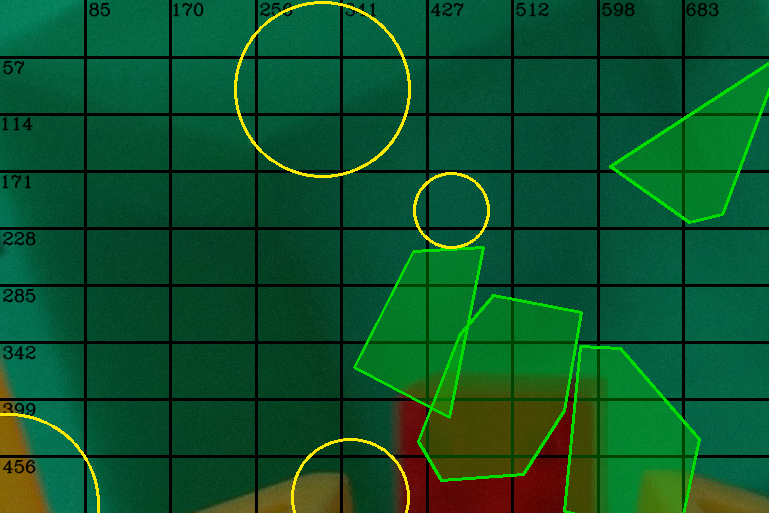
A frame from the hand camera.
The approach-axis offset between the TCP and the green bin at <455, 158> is 9.0 cm.
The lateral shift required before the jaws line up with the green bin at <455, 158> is 0.8 cm left.
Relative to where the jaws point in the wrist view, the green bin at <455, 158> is 1.5 cm up.
